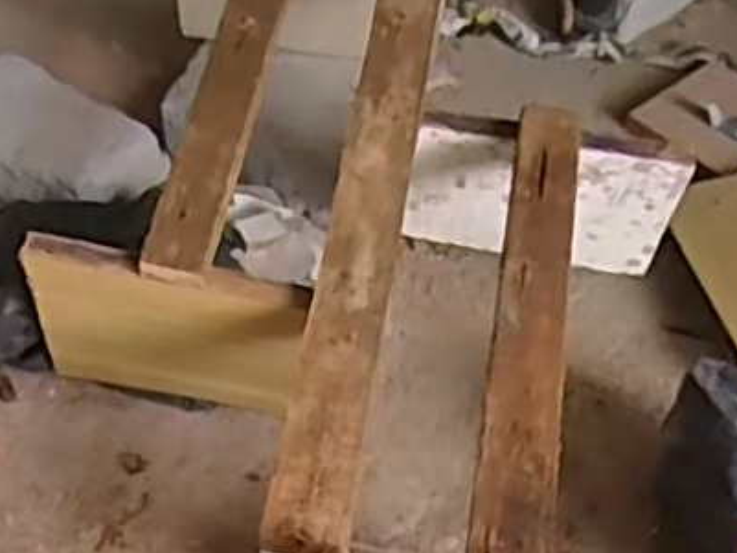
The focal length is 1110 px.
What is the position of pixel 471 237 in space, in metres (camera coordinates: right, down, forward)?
(0.083, -0.031, 0.927)

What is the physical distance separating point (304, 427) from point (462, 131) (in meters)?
0.284

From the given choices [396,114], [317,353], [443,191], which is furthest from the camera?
[443,191]

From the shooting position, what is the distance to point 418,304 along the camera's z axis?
97.3 cm

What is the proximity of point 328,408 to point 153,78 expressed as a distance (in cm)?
55.9

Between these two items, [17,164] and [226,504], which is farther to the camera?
[17,164]

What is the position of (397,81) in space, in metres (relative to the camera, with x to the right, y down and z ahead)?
(0.021, -0.145, 0.839)

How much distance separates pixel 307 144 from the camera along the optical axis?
102.2cm

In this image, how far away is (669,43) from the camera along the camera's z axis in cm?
119.6

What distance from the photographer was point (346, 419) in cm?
69.4

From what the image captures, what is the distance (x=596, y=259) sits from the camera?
0.949 meters

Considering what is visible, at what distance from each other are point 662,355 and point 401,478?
0.245 meters

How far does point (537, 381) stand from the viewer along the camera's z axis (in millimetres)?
720

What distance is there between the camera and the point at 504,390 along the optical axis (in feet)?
2.345

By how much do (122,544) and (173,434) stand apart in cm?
10.1

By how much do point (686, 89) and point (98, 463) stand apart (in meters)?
0.667

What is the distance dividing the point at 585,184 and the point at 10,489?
0.507 m

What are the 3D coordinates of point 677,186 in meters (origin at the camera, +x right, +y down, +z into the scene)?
(0.229, -0.067, 0.865)

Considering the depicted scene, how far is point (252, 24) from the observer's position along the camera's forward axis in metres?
0.865

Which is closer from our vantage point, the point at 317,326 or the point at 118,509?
the point at 317,326

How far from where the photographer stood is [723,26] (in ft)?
3.942

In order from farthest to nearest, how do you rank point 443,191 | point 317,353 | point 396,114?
point 443,191, point 396,114, point 317,353

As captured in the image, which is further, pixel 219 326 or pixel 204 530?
pixel 204 530
